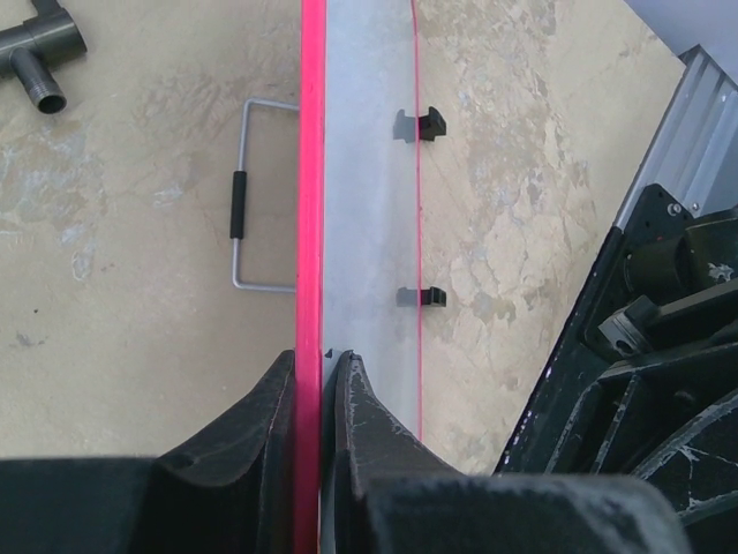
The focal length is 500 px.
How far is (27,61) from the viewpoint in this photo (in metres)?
0.316

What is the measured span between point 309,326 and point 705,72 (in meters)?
0.685

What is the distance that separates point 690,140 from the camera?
0.576 meters

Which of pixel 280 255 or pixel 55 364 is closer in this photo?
pixel 55 364

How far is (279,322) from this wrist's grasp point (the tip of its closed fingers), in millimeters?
241

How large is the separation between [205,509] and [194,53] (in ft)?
1.339

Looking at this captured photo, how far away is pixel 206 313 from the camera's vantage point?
0.363 m

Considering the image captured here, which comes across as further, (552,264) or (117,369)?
(552,264)

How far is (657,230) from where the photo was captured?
1.735 feet

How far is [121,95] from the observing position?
359mm

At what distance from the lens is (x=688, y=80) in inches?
23.26

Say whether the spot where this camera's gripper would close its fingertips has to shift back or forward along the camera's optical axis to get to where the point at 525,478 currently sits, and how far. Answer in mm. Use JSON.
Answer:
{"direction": "back", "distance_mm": 112}

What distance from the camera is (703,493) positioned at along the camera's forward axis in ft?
0.370

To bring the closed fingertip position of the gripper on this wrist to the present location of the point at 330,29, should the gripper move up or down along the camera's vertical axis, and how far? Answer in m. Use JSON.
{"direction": "up", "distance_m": 0.090}

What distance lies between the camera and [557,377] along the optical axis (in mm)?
472

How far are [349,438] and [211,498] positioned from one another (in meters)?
0.040

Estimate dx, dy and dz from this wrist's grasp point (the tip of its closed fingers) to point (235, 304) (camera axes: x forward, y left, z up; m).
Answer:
(0.224, 0.086, 0.005)

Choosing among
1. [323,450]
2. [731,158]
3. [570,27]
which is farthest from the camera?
[731,158]

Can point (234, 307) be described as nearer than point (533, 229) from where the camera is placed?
Yes

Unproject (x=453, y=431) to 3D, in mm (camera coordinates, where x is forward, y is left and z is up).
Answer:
(429, -72, -133)

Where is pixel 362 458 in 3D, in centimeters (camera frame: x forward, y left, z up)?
(7.7, 0.1, -2.8)

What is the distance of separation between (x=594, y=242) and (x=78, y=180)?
1.539 feet

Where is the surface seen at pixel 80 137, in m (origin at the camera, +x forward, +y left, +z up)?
(0.345, 0.207, 0.100)

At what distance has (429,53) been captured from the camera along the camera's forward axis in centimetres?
46.6

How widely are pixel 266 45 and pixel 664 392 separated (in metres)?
0.382

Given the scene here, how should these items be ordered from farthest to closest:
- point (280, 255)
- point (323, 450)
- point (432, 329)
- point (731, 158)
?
point (731, 158)
point (432, 329)
point (280, 255)
point (323, 450)

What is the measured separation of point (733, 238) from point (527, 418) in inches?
8.63
